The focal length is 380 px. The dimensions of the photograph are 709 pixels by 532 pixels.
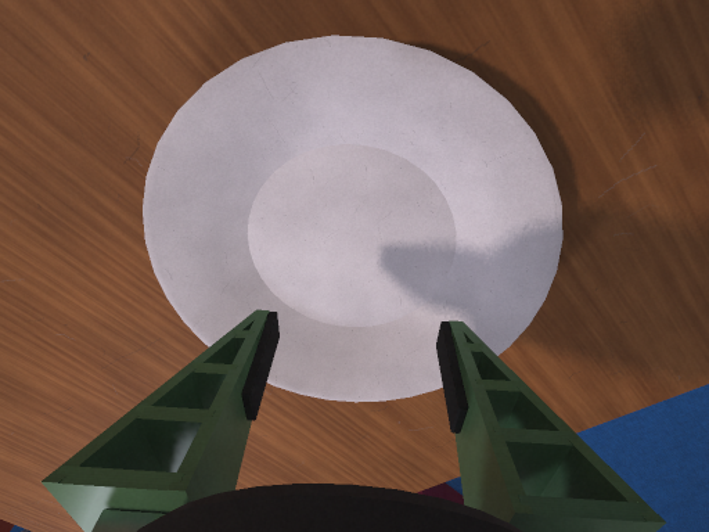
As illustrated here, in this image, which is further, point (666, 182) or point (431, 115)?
point (666, 182)

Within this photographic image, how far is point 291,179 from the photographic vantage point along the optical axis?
0.15 metres

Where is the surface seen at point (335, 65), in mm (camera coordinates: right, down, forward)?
(-6, -60, 114)

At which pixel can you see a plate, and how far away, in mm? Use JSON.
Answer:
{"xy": [352, 212], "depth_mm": 156}

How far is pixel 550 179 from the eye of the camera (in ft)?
0.41

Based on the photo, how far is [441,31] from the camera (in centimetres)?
12.4

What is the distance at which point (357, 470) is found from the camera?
26.7 centimetres

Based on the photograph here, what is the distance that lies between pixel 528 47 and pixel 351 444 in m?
0.23

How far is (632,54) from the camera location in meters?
0.12

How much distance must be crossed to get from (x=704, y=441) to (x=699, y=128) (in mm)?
1587

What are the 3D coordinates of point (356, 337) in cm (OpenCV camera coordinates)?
(0.1, 3.6, 19.0)

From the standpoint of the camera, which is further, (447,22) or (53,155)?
(53,155)

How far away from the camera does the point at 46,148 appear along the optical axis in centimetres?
15.3

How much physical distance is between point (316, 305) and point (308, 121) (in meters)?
0.09

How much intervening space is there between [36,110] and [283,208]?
99 millimetres

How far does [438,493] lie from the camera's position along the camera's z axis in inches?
53.26

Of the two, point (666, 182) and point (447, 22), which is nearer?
point (447, 22)

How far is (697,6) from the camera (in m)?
0.12
